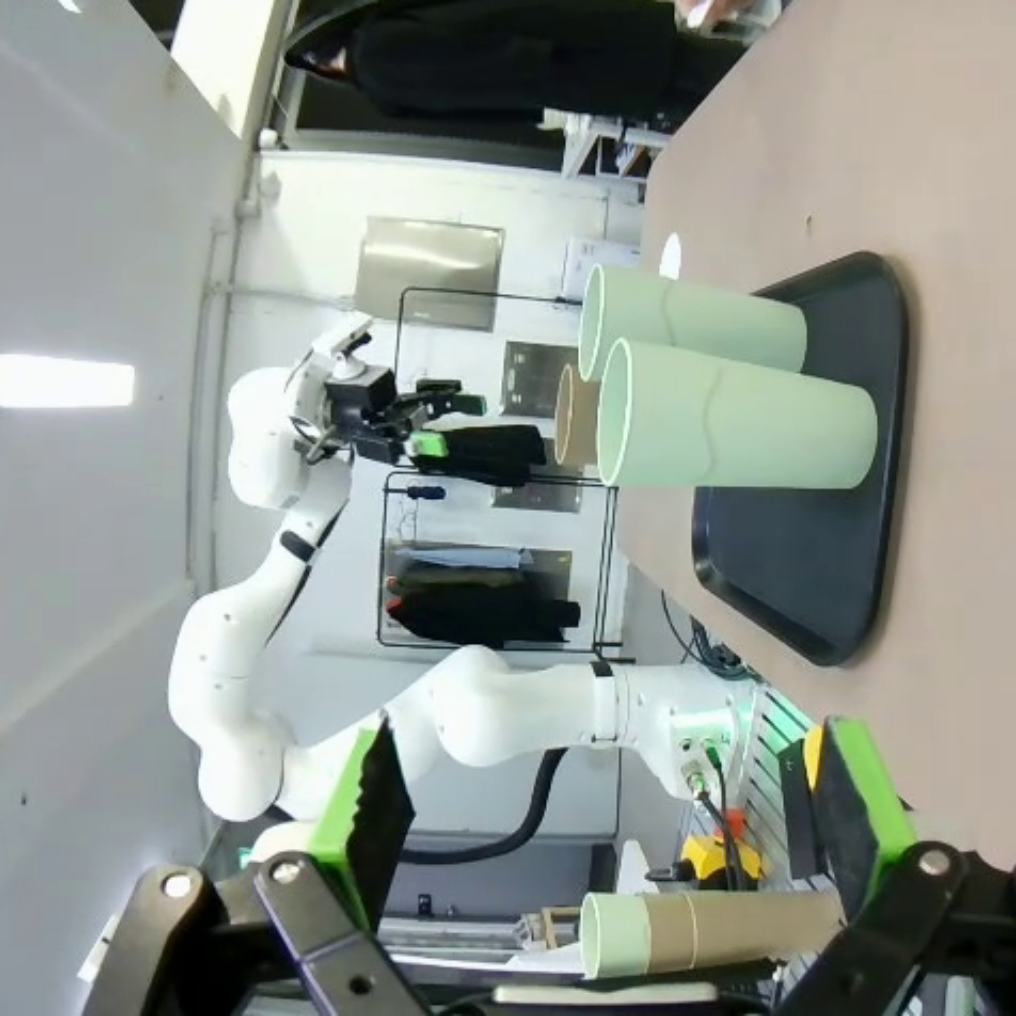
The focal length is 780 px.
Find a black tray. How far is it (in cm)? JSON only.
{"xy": [795, 558], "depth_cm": 54.9}
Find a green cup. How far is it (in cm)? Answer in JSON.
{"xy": [686, 417], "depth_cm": 41.5}
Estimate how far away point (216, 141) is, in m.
3.378
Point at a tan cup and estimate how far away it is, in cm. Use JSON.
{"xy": [573, 440], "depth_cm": 65.3}
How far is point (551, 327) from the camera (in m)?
4.301
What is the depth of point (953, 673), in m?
0.358
